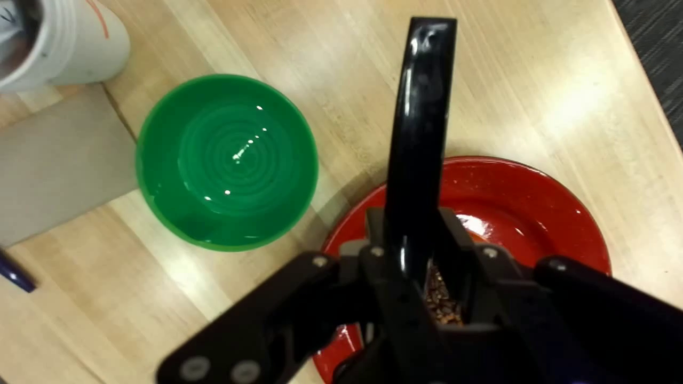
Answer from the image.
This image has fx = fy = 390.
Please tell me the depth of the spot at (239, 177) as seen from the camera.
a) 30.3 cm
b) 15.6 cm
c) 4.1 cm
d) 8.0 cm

a

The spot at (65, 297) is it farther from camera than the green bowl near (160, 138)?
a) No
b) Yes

b

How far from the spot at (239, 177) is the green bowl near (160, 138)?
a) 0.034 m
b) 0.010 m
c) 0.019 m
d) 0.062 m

d

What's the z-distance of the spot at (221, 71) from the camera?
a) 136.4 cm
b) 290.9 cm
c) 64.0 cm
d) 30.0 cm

d

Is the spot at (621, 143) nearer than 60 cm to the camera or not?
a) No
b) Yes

b

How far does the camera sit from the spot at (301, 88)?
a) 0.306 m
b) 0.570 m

a

